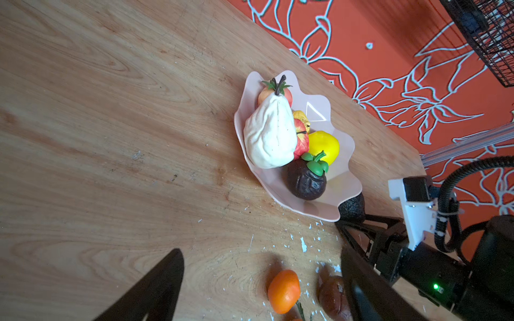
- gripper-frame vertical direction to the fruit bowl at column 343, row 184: Down
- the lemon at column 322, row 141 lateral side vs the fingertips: Right
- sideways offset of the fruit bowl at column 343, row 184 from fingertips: Right 0.147 meters
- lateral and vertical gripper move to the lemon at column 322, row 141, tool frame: Right 0.105 meters, down 0.029 meters
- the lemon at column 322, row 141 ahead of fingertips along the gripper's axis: 0.219 meters
